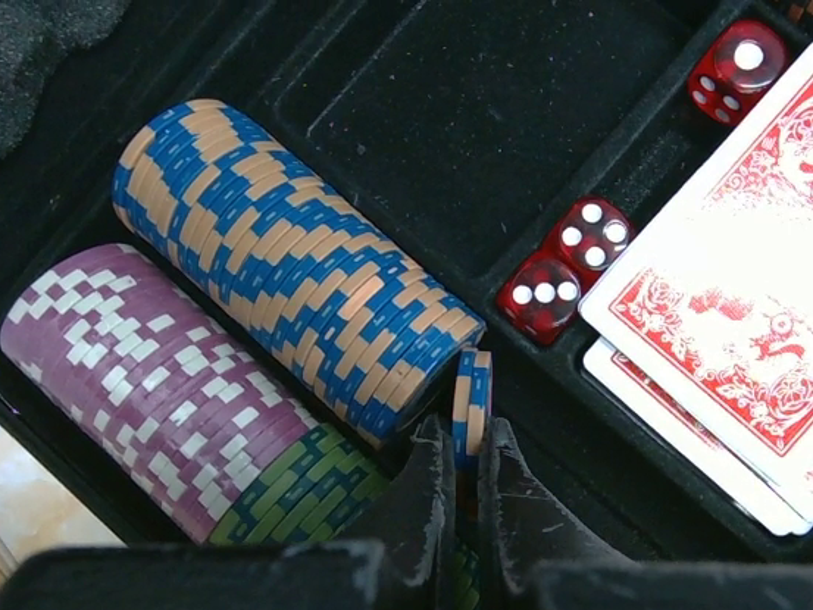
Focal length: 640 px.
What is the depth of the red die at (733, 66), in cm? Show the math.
Real span ≈ 1.7 cm
Edge pixels: (710, 47), (764, 93)
Span in pixels = √((764 - 710)² + (93 - 47)²) = 71 px
Depth = focal length × real span / span in pixels = 640 × 1.7 / 71 = 15.3 cm
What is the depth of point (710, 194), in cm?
14.7
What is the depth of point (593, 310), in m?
0.146
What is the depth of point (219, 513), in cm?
13.2
